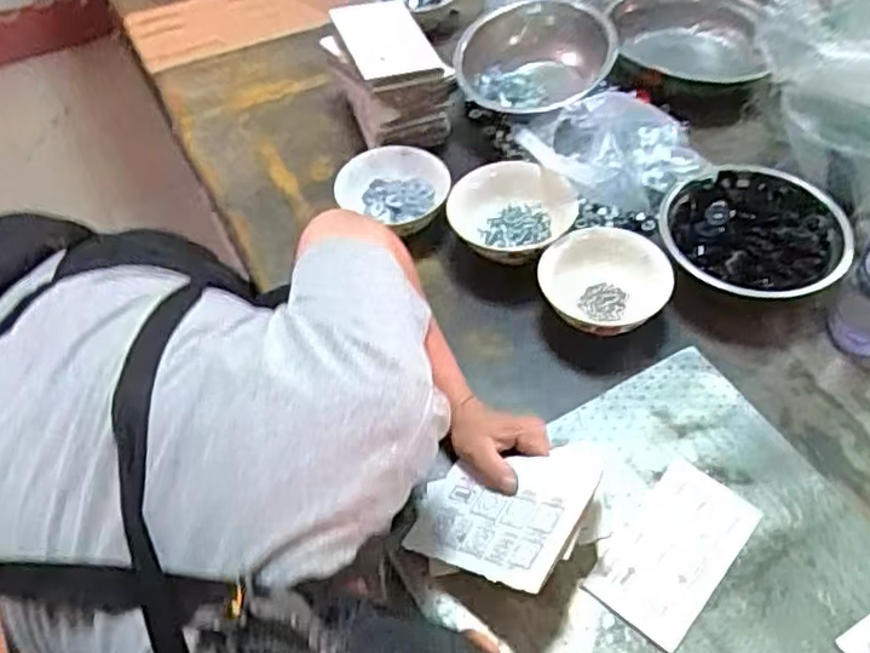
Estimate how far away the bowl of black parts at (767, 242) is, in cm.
89.2
